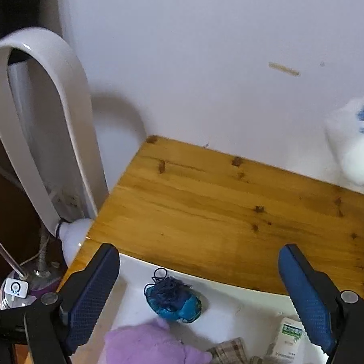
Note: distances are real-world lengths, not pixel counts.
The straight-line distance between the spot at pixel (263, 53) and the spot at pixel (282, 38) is 47 mm.
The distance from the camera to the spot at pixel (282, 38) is 356 mm.
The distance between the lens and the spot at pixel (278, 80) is 402 mm.
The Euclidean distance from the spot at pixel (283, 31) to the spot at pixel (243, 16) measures 76 mm.
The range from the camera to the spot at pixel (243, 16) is 346 mm.
